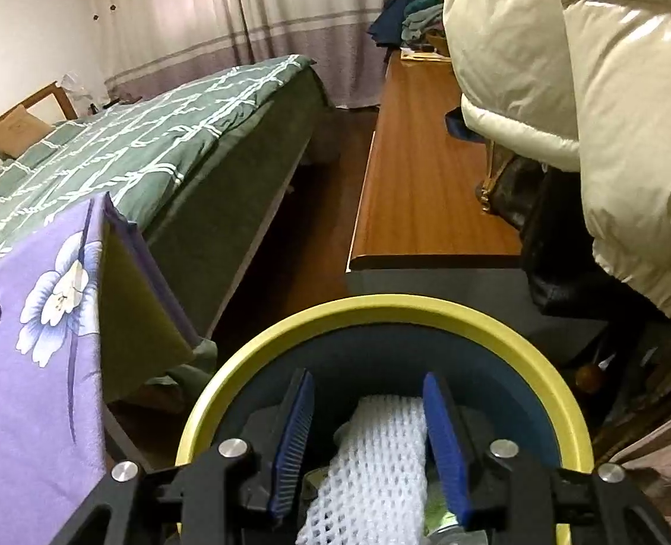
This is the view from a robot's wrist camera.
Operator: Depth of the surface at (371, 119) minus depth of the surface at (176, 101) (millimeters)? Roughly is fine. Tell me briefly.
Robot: Roughly 890 mm.
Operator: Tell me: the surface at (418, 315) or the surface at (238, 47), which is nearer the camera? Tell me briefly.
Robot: The surface at (418, 315), I think.
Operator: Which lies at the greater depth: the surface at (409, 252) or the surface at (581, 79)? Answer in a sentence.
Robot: I think the surface at (409, 252).
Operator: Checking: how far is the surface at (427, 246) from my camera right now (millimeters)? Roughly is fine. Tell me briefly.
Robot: About 478 mm.
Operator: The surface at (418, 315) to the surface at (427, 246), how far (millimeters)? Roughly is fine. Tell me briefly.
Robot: About 255 mm apart.
